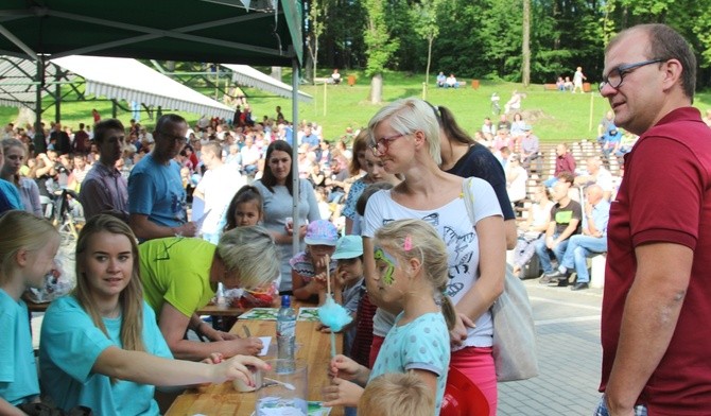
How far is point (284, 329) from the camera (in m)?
3.494
